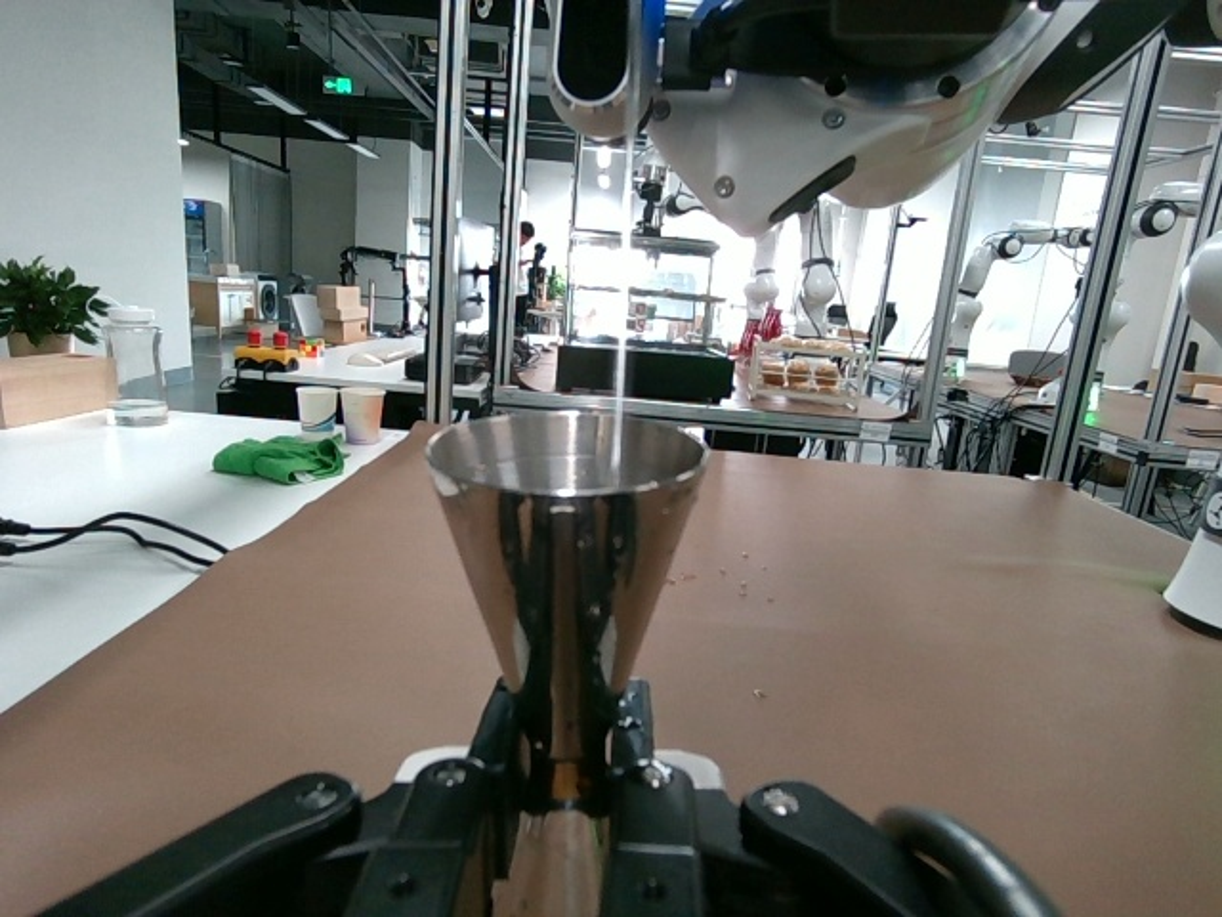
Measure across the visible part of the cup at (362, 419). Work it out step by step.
Physical size ~ 9.0 cm
Edge pixels: (362, 388), (362, 442)
Size in the image = 442 - 388 = 54 px
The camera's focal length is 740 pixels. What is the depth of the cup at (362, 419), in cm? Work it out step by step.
Distance = focal length * physical size / size in the image = 740 * 9.0 / 54 = 123.3 cm
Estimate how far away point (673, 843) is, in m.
0.097
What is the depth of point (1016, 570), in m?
0.862
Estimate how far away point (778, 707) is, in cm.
52.6
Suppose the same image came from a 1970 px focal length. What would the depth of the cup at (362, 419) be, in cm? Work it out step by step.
Distance = focal length * physical size / size in the image = 1970 * 9.0 / 54 = 328.3 cm
